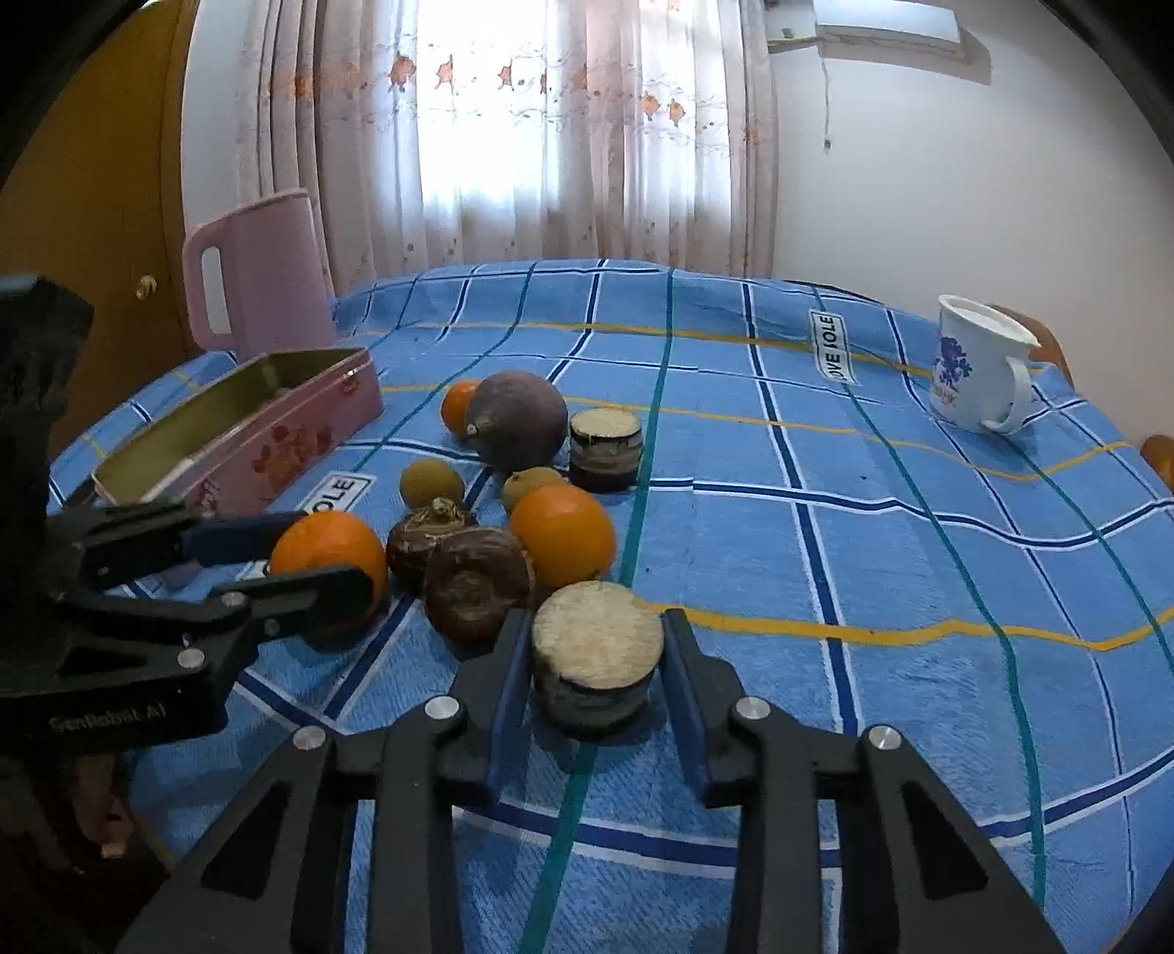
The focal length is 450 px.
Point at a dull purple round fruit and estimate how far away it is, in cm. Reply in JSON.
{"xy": [515, 415], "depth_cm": 19.4}
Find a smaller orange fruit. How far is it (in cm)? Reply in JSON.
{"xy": [454, 415], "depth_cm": 23.6}
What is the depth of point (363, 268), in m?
0.928
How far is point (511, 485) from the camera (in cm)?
18.1
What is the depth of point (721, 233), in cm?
175.9
